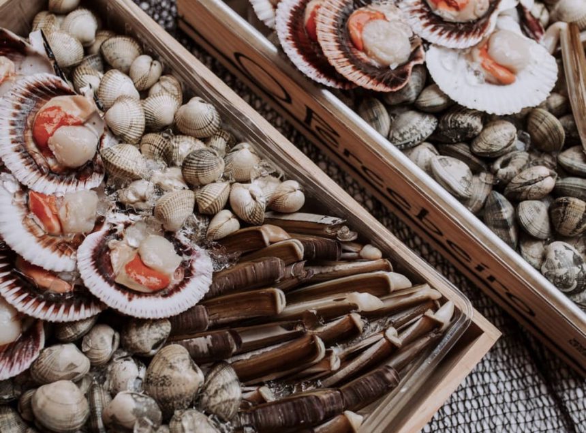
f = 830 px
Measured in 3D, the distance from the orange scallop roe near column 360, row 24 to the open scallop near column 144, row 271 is 20.1 cm.
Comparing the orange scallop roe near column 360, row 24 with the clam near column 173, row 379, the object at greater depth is the orange scallop roe.
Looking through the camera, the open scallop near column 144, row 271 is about 39.6 cm away.
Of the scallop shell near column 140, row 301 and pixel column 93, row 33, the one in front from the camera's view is the scallop shell near column 140, row 301.
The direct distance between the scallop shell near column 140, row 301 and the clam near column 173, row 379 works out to 4.1 cm.
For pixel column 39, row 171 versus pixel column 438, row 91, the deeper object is pixel column 438, row 91.
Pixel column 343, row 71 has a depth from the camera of 47.3 cm.
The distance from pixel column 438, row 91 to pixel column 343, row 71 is 6.6 cm.
